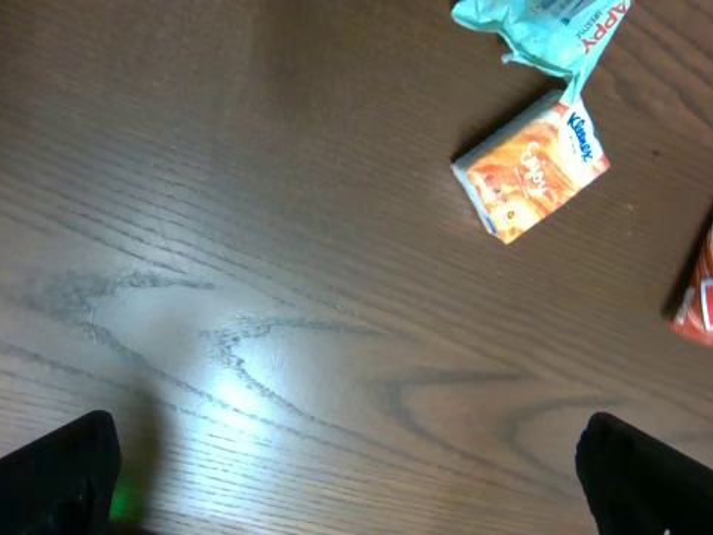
Q1. How wide does the orange-red packet at (529, 168) measure?
A1. 75 millimetres

